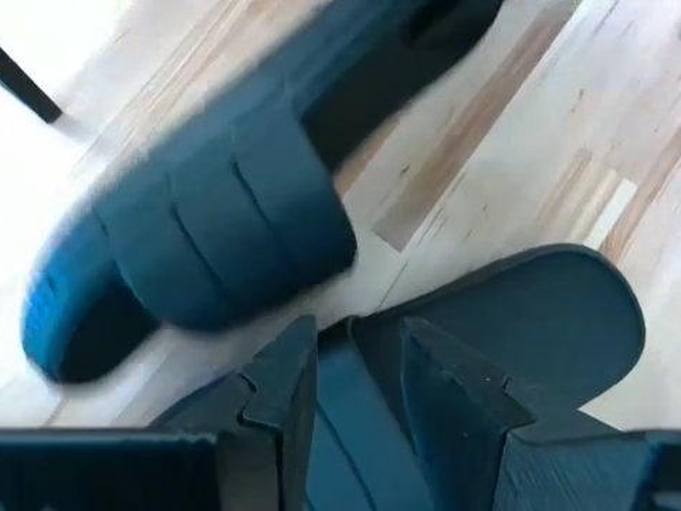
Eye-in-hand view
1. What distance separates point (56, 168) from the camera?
From where the picture was taken, point (56, 168) is about 24.6 cm away.
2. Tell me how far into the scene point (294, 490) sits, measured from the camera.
From where the picture was taken, point (294, 490) is about 7.1 cm away.
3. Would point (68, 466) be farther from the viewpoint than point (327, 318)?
No
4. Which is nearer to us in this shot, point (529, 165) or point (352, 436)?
From the camera's viewpoint, the closer of point (529, 165) and point (352, 436) is point (352, 436).
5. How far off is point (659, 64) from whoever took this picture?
The depth at point (659, 64) is 27.6 cm.
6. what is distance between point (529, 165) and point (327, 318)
Point (529, 165) and point (327, 318) sit about 14.3 cm from each other.
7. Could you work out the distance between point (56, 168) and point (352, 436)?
The distance of point (56, 168) from point (352, 436) is about 21.1 cm.
